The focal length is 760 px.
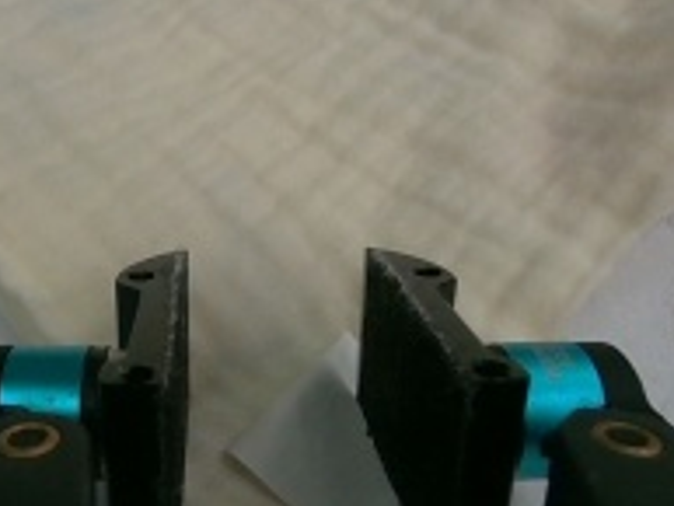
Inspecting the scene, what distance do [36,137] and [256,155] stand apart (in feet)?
0.134

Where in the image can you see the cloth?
[246, 64]

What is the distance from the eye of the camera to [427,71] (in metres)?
0.153

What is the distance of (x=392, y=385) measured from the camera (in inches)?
3.45

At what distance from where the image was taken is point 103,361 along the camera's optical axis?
7.7cm

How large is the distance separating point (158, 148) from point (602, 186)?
75 millimetres

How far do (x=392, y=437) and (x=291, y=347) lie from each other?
0.072ft

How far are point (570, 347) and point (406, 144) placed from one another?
0.212 feet

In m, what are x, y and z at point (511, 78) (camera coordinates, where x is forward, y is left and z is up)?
(0.150, -0.031, 0.032)

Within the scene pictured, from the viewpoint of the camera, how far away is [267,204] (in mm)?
134

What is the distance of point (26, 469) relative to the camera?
6.0 centimetres

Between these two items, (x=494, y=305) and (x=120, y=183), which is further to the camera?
(x=120, y=183)

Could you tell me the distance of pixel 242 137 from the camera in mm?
142

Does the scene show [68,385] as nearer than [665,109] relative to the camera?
Yes

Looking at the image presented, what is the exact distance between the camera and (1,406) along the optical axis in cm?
7.3

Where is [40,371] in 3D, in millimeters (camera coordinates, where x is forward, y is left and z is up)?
(76, 31, -13)

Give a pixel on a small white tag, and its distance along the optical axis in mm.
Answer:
(316, 455), 97 mm

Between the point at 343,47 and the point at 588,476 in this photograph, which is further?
the point at 343,47

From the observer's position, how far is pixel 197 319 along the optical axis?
4.20 inches
